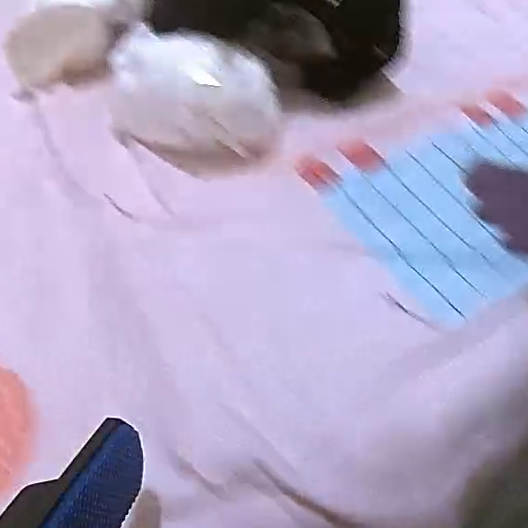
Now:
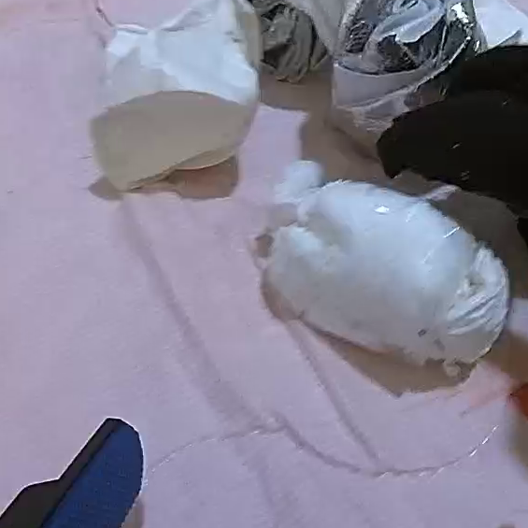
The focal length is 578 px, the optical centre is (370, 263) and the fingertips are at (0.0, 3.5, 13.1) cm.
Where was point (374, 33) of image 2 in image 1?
out of view
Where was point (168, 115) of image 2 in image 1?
[50, 28]
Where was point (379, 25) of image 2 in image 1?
out of view
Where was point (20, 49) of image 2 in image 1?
out of view
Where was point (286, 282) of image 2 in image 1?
[119, 112]
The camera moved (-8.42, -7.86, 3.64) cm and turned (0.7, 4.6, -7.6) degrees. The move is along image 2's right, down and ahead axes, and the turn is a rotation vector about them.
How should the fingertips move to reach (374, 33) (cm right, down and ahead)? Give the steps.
In image 1: out of view, so can't triangulate
Depth ≈ 18.2 cm
Right of the camera ≈ 0.1 cm
Down from the camera ≈ -7.7 cm
From the fingertips = (right, down, depth) − fingertips = (0.1, -7.7, 18.2) − (0.0, 3.5, 13.1) = (0.1, -11.2, 5.1) cm
If I closed now, would that point be between the fingertips? no
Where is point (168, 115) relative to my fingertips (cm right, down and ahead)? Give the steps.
In image 1: (50, 28)
Lens distortion: too large to triangulate
Depth ≈ 17.2 cm
Right of the camera ≈ -6.4 cm
Down from the camera ≈ -4.7 cm
From the fingertips = (right, down, depth) − fingertips = (-6.4, -4.7, 17.2) − (0.0, 3.5, 13.1) = (-6.4, -8.2, 4.1) cm
If I closed now, would that point be between the fingertips? no
